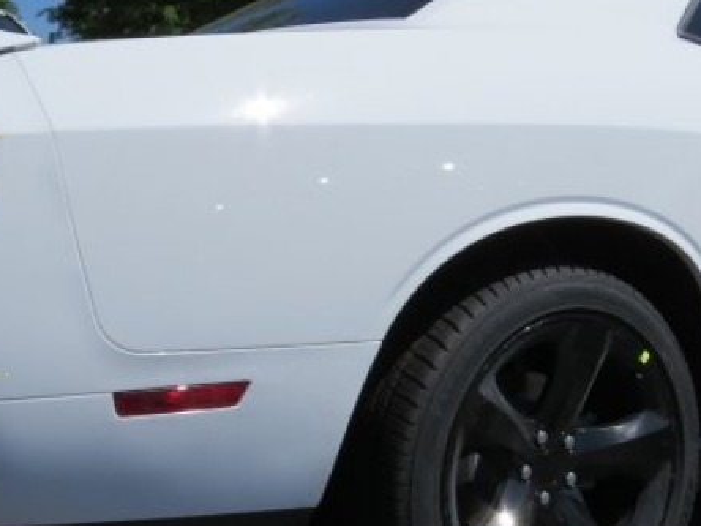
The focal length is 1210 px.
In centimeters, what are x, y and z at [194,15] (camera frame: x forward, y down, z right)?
(1726, -351, -218)

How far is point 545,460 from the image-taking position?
2320 mm

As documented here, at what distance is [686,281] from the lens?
2452mm

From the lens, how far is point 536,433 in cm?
230

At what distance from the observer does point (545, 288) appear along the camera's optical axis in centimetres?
221

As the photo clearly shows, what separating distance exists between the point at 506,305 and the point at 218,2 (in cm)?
1404

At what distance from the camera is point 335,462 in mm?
2164

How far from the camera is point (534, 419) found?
7.59 ft

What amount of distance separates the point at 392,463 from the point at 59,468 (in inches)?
21.2

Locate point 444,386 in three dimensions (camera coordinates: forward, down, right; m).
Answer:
(2.11, 0.21, 0.16)

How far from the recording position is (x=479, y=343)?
2.14m

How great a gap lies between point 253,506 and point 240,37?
815 millimetres

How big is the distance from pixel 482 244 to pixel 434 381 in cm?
28

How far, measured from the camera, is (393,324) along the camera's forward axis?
218 centimetres

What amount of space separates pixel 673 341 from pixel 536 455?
1.21ft

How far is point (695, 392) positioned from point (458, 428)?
63 cm

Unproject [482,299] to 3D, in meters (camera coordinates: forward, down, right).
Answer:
(2.18, 0.07, 0.24)

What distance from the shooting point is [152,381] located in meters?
1.95
